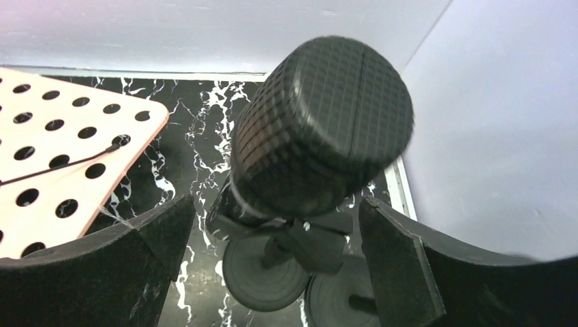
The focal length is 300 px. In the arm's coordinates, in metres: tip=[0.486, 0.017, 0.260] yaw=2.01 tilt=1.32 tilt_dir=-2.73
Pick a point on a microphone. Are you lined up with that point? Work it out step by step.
Microphone: pixel (324, 129)
Where the gripper would land if lowered straight down: (274, 201)
Gap right in the picture: about 0.005 m
Gap up in the picture: about -0.008 m, ignoring height (the point only appears above the landing spot because of the viewpoint)
Picture right, in the arm's axes = (cos(yaw), sin(yaw)) = (cos(2.01), sin(2.01)) = (-0.425, 0.905)
Picture up, in the arm's axes = (-sin(yaw), cos(yaw)) = (-0.905, -0.425)
Move = gap right * picture right + gap up * picture up = 0.005 * (-0.425, 0.905) + (-0.008) * (-0.905, -0.425) = (0.005, 0.008) m
Goal = tip + move = (0.486, 0.017) + (0.005, 0.008) = (0.491, 0.025) m
Distance to move = sqrt(0.005^2 + 0.008^2) = 0.009 m
Lined up (within 0.02 m)? 0.009 < 0.02, so yes
